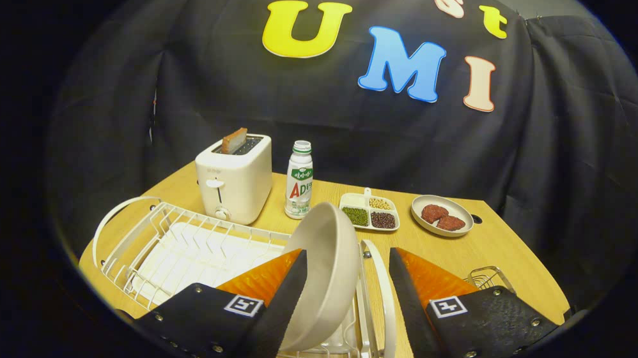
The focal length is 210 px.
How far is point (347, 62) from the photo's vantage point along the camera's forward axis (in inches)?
24.90

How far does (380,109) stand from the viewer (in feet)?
2.316

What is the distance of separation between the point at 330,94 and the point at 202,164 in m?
0.524

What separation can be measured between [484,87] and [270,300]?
1.047 meters

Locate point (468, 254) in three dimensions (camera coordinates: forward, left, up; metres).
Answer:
(0.371, -0.341, -0.215)

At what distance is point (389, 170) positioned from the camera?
80.5cm

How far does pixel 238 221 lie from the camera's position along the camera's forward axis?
403mm

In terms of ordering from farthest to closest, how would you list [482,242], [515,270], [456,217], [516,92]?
[516,92] → [456,217] → [482,242] → [515,270]

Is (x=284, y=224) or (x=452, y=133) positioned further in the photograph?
(x=452, y=133)

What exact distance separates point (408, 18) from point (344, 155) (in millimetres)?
719

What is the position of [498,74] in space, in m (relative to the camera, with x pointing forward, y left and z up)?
(0.567, -0.800, 0.559)

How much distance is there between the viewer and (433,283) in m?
0.084

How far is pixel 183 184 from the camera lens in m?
0.543

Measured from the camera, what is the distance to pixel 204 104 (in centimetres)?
67.3

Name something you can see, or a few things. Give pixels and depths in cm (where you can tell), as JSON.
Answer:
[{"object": "white dish rack", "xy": [156, 238]}, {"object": "bottle", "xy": [299, 180], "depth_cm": 42.0}, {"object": "toaster", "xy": [234, 180], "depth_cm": 36.0}, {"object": "plate", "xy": [323, 277]}, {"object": "table", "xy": [502, 251], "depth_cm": 35.7}]

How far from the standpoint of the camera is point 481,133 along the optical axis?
68.8 cm

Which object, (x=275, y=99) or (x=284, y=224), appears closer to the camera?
(x=284, y=224)

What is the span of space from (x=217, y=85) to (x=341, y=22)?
533 millimetres
